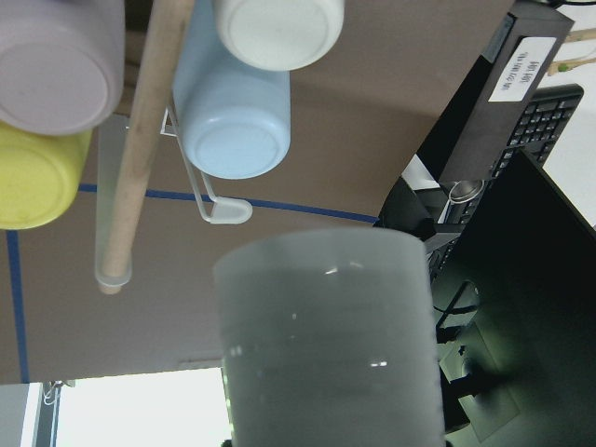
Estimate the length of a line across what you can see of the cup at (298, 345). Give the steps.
Physical span: about 5.9 cm
Edges: (224, 352), (434, 333)
Span in the image = sqrt((434 - 224)^2 + (352 - 333)^2) = 211 px
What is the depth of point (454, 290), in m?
0.62
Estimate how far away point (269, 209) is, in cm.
50.0
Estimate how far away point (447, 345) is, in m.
0.65
